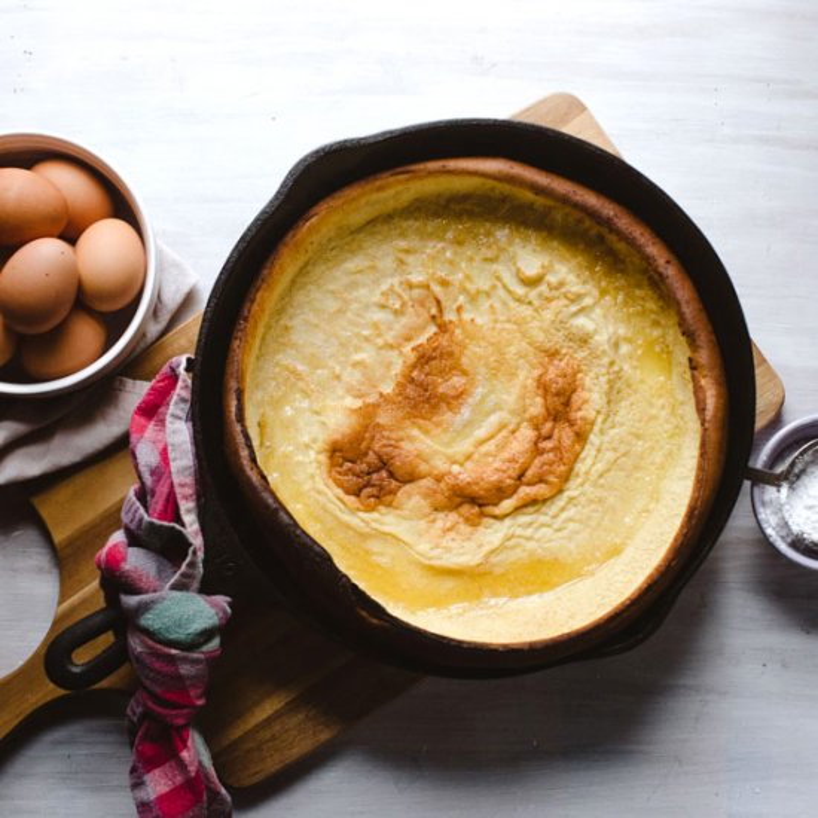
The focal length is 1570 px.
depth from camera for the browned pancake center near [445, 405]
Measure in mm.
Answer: Roughly 766 millimetres.
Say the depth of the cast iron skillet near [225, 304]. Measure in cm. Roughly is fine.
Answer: Depth: 77 centimetres.
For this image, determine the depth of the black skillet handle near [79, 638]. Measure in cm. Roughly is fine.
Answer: 76 centimetres from the camera.
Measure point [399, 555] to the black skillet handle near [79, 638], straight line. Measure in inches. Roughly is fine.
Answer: ~6 inches
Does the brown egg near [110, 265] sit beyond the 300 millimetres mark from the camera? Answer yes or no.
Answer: Yes.
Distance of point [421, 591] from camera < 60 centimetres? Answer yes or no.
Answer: No.
